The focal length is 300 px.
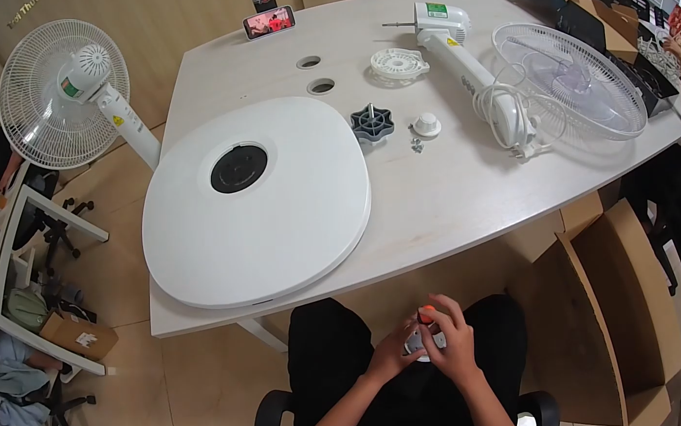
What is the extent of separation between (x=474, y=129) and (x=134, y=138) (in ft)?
2.61

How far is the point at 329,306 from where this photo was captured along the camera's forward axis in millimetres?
747

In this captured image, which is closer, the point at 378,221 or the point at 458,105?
the point at 378,221

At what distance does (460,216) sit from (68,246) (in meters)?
2.09

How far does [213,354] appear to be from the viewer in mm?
1042

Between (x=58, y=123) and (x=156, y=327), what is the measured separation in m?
0.66

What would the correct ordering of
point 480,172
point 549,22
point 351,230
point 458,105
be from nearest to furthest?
point 351,230, point 480,172, point 458,105, point 549,22

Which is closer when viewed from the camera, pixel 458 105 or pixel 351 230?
pixel 351 230

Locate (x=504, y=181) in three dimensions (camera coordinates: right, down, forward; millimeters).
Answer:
(270, -52, 437)

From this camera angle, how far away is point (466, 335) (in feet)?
1.35

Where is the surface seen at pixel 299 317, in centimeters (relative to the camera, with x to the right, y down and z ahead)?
(-10.0, 26.1, 71.3)

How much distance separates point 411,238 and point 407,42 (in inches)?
21.24

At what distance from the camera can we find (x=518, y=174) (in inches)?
17.29

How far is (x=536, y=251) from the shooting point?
903 mm

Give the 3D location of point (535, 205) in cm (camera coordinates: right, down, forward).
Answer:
(31.6, -1.4, 40.9)

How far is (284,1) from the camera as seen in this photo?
134.5cm

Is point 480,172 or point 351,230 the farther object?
point 480,172

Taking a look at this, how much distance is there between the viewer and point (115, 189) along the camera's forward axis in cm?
150.3

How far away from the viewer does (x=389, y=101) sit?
55.7cm

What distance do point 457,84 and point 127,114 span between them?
78.6 cm

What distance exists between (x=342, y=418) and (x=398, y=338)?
204 millimetres

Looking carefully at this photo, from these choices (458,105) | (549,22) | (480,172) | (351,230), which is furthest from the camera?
(549,22)

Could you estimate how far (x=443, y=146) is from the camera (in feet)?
1.60
